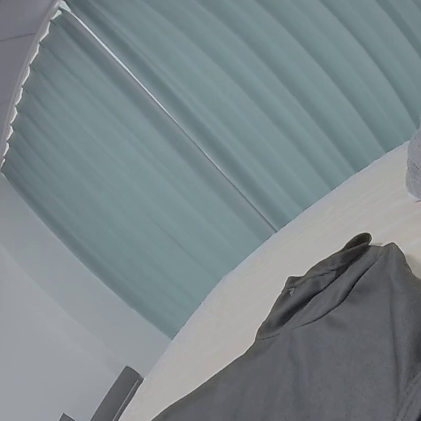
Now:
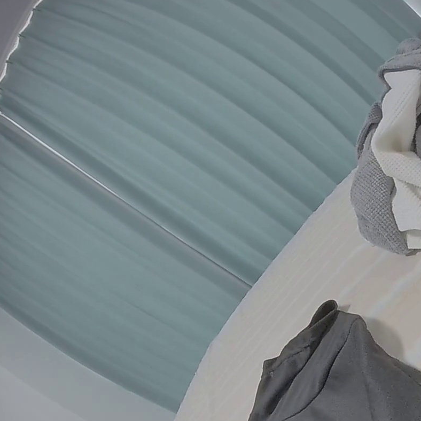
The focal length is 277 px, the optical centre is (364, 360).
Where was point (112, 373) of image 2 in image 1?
[119, 287]
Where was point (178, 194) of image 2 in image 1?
[227, 124]
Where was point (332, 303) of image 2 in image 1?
[367, 236]
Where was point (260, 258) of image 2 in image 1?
[291, 205]
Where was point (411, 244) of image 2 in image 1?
out of view
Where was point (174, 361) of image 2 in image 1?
[183, 288]
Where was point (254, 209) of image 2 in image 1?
[298, 156]
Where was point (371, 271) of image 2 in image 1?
[408, 219]
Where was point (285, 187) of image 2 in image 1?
[334, 142]
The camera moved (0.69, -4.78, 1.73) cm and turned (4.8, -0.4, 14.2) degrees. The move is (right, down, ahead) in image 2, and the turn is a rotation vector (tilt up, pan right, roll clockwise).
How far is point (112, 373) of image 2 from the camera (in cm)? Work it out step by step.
Match in image 1: (119, 287)
Lens distortion: too large to triangulate
Estimated depth ~ 183.6 cm
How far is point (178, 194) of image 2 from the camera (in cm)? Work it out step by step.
Match in image 1: (227, 124)
Lens distortion: too large to triangulate
Estimated depth ~ 116.2 cm
